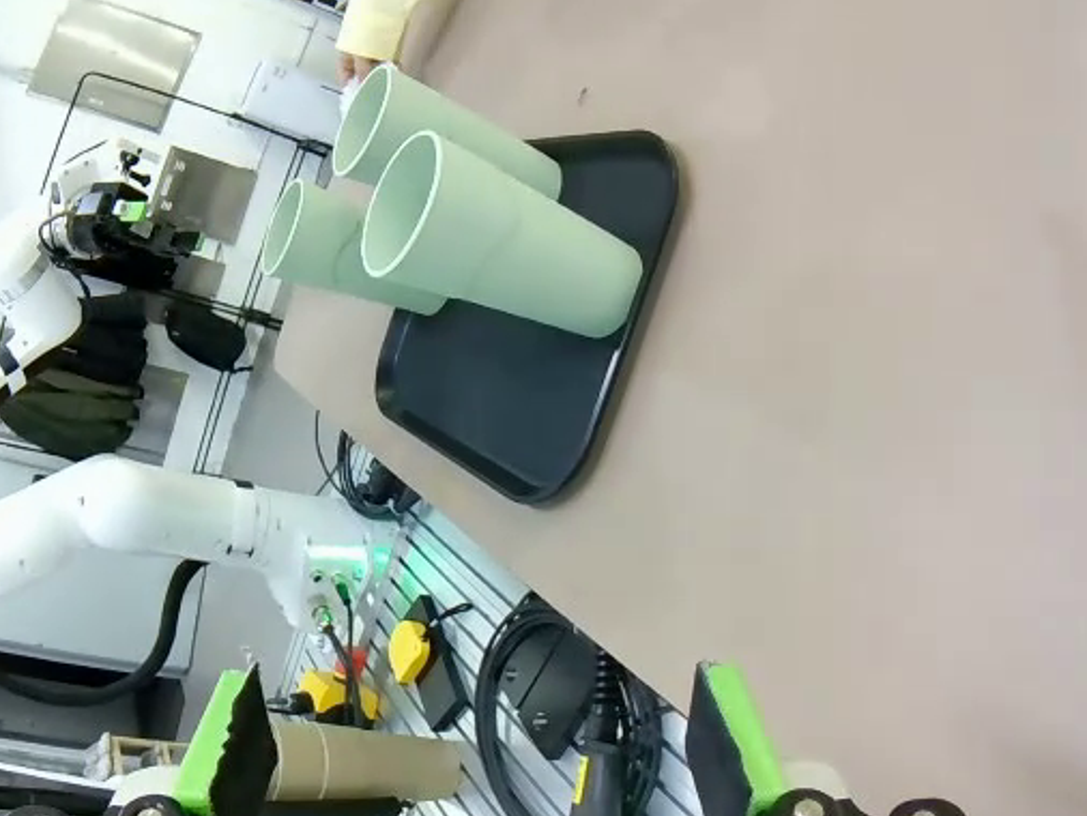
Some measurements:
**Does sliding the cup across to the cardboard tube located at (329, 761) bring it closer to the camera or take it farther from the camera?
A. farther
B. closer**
A. farther

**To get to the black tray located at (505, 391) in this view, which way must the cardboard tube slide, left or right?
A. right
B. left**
A. right

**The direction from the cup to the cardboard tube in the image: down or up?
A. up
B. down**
B. down

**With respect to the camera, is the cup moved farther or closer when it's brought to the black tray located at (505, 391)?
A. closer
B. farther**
B. farther

